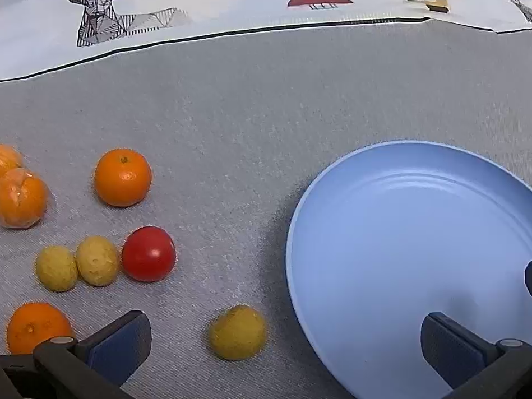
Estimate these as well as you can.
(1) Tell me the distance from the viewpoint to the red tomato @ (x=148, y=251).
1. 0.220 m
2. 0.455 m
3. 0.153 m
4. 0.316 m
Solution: 1. 0.220 m
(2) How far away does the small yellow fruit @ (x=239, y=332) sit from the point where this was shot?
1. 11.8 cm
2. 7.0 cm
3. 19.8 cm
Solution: 3. 19.8 cm
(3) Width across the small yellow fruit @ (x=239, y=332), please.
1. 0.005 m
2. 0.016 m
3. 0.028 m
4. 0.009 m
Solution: 3. 0.028 m
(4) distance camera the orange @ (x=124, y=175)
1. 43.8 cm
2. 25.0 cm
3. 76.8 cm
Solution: 2. 25.0 cm
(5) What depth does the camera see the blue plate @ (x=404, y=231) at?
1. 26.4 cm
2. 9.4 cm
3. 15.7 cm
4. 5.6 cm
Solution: 1. 26.4 cm
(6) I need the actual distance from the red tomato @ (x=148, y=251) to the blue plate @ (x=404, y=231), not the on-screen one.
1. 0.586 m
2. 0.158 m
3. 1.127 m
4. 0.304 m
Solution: 2. 0.158 m
